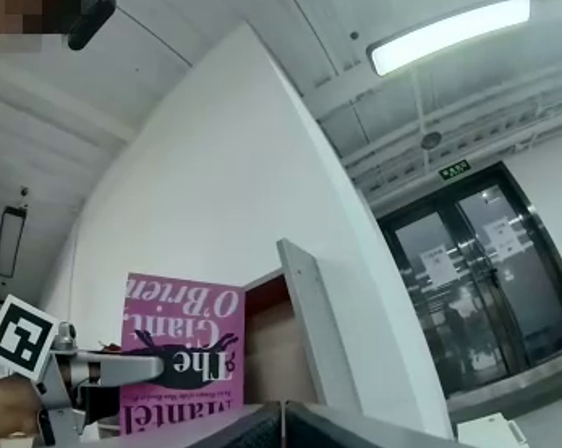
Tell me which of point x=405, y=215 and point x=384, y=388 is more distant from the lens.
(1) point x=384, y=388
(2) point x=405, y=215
2
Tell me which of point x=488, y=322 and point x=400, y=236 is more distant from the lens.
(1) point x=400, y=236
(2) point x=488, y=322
1
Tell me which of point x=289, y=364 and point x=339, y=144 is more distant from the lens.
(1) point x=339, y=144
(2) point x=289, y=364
1
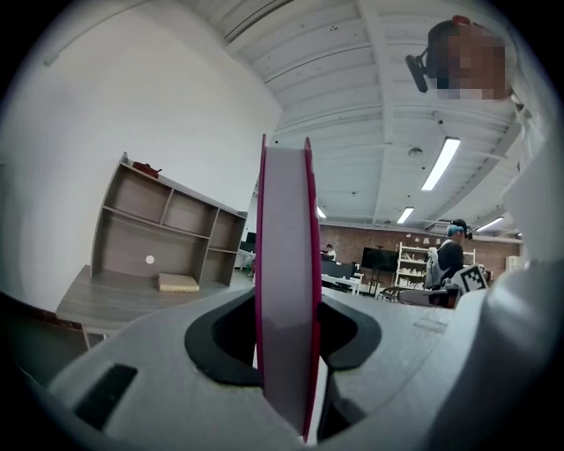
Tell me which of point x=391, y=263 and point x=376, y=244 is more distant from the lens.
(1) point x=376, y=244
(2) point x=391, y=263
1
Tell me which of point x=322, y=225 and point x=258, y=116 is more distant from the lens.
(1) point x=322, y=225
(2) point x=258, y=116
1
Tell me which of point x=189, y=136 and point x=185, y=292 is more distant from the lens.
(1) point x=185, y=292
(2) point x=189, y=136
2
